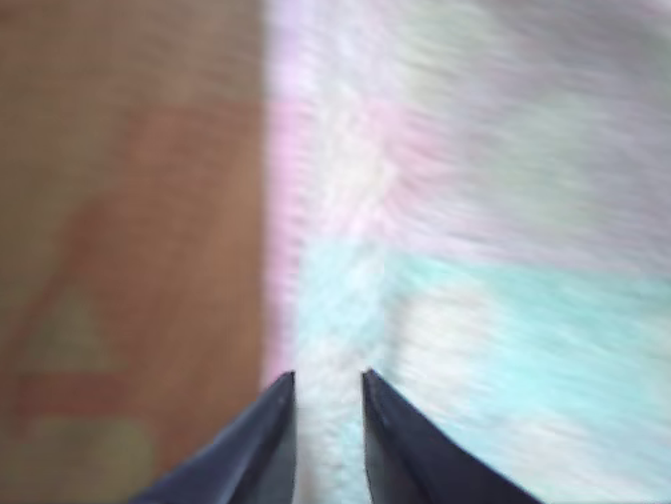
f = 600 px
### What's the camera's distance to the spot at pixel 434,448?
roughly 9.5 cm

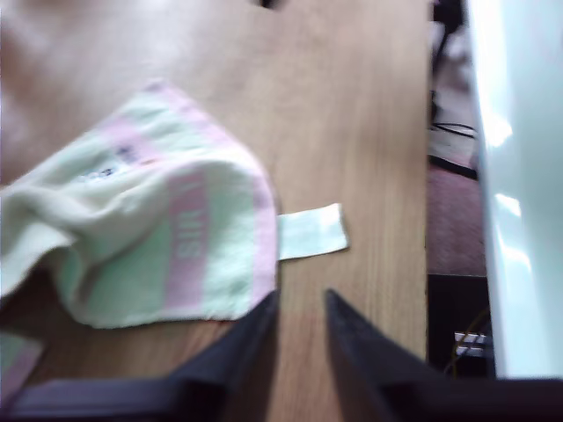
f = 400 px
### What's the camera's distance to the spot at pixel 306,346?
roughly 19.9 cm

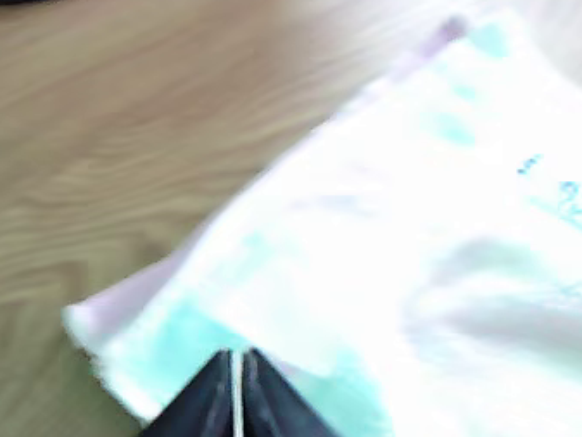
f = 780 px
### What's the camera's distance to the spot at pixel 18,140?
roughly 30.2 cm

